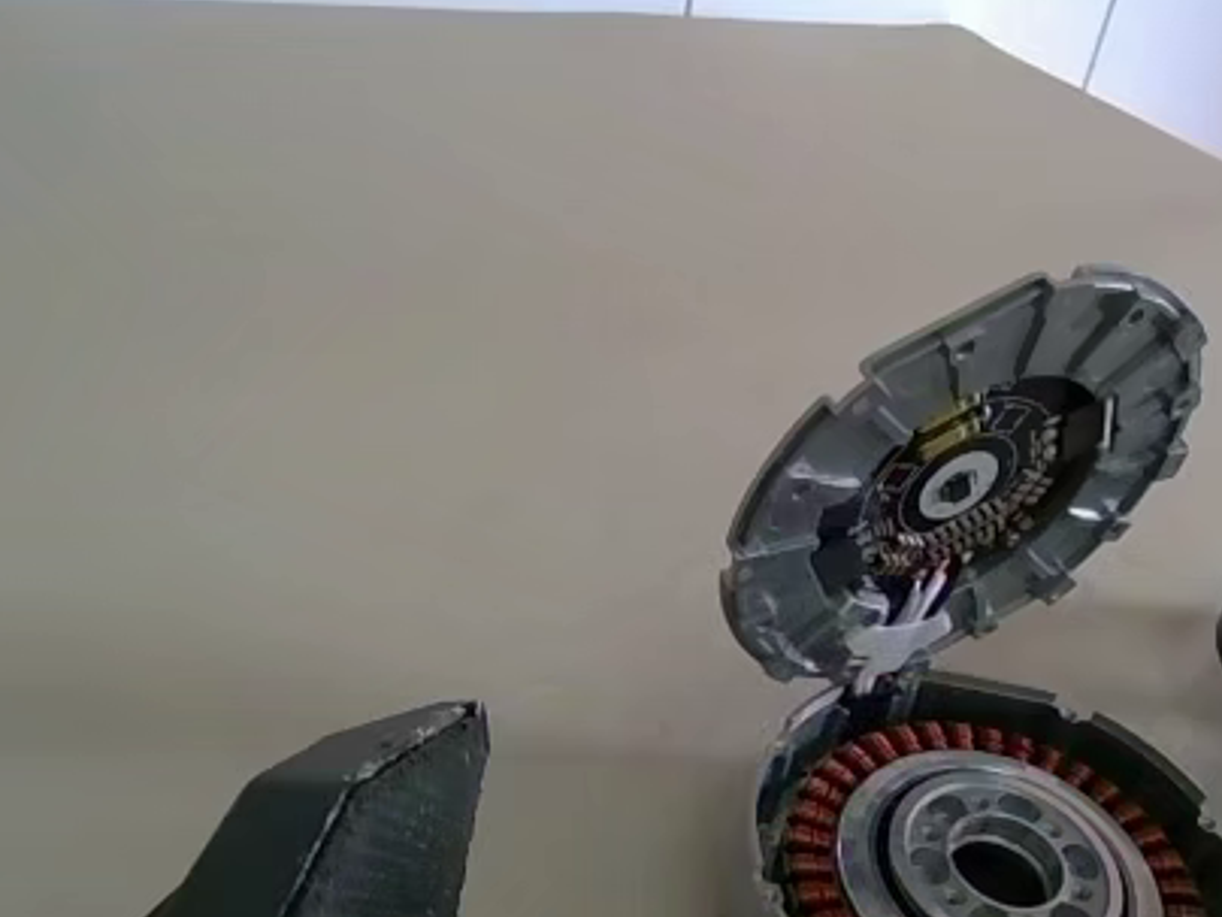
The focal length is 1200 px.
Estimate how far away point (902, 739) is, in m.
0.228
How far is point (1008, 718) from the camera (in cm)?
24.1
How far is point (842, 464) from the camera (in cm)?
17.6
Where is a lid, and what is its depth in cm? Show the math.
Pixel: (933, 500)
Endpoints: (725, 594), (1196, 359)
Apparent size = sqrt((1196 - 725)**2 + (594 - 359)**2) = 526 px
Real size ~ 8.1 cm
Depth = focal length * real size / apparent size = 1200 * 8.1 / 526 = 18.5 cm
